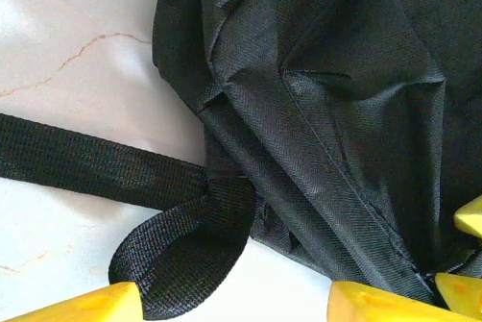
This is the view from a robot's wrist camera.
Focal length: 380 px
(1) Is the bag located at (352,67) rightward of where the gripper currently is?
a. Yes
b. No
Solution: a. Yes
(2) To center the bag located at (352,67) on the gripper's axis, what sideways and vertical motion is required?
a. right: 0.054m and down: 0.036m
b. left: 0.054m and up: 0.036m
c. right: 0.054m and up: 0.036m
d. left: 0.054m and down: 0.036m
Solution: c. right: 0.054m and up: 0.036m
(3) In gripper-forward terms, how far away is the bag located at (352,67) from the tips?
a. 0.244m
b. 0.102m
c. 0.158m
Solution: b. 0.102m
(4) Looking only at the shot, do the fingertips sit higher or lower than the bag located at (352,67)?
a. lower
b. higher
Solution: a. lower
